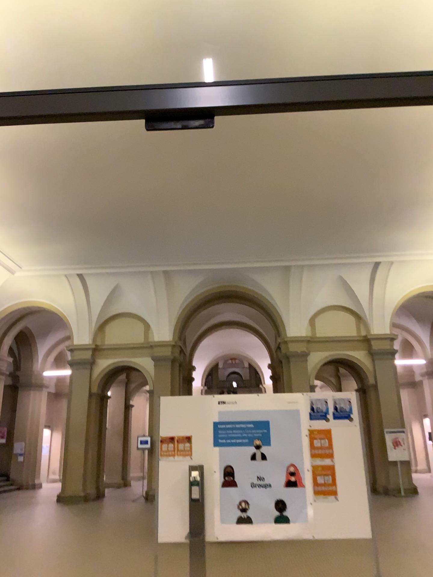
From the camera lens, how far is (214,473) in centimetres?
416

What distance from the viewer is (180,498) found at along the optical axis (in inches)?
161

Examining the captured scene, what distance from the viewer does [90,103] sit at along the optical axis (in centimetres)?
135

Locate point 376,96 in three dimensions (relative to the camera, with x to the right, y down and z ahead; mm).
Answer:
(445, -513, 1325)

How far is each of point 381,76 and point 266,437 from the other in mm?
3494

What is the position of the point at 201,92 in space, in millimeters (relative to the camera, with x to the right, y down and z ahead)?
(-42, -534, 1347)

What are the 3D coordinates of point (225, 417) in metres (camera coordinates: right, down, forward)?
(0.09, 1.21, 4.31)

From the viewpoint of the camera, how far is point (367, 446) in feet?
13.9

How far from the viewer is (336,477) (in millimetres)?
4113

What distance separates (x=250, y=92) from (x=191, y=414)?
347 cm

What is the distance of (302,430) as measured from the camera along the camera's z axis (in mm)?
4250

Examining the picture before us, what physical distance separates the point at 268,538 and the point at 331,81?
12.4 ft

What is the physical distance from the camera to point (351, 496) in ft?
13.3

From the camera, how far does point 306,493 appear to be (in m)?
4.08

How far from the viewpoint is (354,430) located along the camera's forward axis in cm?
421

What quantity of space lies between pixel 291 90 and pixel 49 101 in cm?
68
